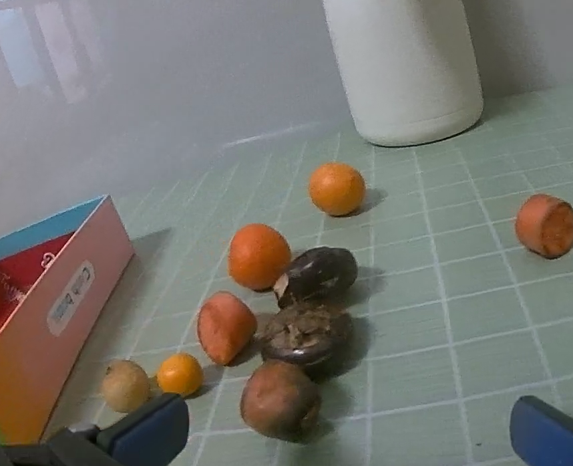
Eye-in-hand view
Quick one: depth of point (211, 180)? Report lengths in m. Reply in plain English.
Looking through the camera, point (211, 180) is about 0.535 meters away.
Point (452, 307) is how far from the camera? Report lengths in m. Reply in plain English.
In this image, the depth of point (452, 307) is roughly 0.223 meters.
How far back from the lens is point (85, 411)? Report lengths in m. Reply in plain English.
Judging by eye, point (85, 411) is 0.246 meters from the camera.
What's the camera's distance to point (555, 379)? Report lengths in m. Reply in plain English.
The z-distance from the camera to point (555, 379) is 0.162 meters.
